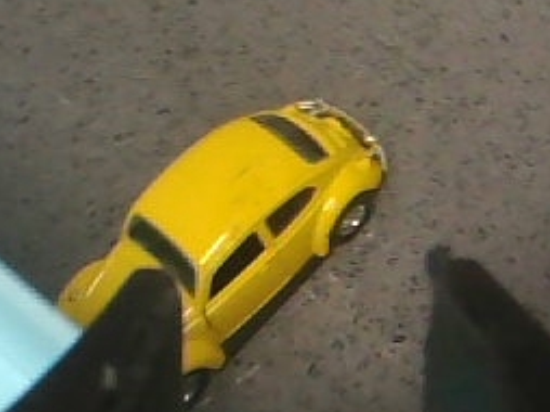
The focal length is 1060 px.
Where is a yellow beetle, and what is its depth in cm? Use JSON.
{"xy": [273, 187], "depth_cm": 29.1}
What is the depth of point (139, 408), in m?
0.101
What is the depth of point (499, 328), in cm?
10.1
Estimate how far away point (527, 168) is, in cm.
33.3
